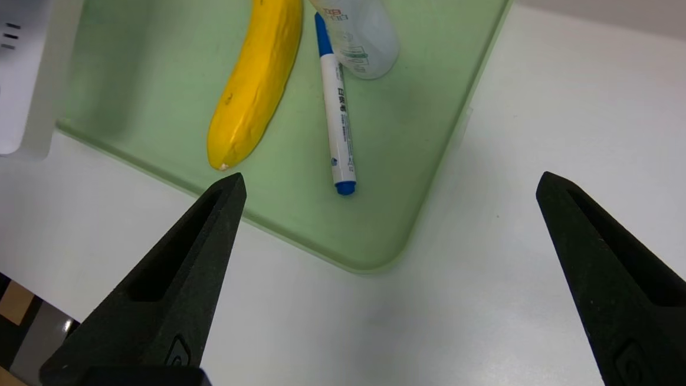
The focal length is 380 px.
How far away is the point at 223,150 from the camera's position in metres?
0.288

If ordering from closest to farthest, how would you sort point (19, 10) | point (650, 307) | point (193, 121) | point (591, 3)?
1. point (650, 307)
2. point (19, 10)
3. point (591, 3)
4. point (193, 121)

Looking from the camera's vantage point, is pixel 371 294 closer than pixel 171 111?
Yes

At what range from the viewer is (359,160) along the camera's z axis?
11.36 inches

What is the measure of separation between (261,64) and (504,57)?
17.6cm

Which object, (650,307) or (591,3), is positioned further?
(591,3)

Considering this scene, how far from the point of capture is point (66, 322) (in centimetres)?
44.8

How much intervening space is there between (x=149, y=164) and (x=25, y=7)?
136 millimetres

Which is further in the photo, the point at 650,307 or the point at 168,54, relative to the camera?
the point at 168,54

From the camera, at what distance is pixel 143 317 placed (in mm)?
68

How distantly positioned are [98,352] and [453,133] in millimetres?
253

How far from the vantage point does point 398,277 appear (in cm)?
26.9

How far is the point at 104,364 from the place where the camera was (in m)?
0.059

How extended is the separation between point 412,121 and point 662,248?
0.592 feet

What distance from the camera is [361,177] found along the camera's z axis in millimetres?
286

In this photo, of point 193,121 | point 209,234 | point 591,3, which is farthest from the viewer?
point 193,121

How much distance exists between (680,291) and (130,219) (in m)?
0.366

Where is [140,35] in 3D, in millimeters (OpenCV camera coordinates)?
(-188, -147, 364)

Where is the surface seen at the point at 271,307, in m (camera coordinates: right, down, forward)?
(-0.055, 0.087, 0.291)

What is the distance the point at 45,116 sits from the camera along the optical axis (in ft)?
0.804

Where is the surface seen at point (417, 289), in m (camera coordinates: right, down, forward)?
(0.052, 0.068, 0.265)

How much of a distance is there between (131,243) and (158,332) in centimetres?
30.7

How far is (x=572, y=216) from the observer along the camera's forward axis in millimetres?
95
